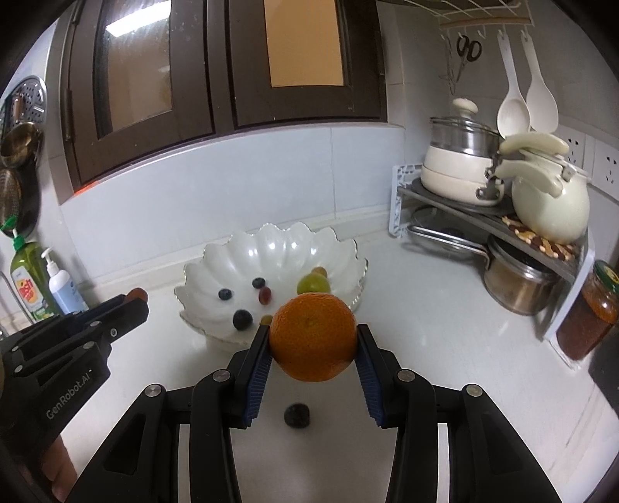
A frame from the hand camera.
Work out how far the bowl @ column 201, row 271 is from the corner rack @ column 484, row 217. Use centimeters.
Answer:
47.7 cm
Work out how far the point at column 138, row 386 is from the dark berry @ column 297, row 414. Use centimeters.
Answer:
23.4 cm
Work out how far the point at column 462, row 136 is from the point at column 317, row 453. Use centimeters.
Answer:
48.0 cm
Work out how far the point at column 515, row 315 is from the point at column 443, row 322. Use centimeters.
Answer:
15.1 cm
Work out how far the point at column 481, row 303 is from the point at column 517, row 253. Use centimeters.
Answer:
10.6 cm
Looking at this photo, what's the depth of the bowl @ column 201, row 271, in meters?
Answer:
0.372 m
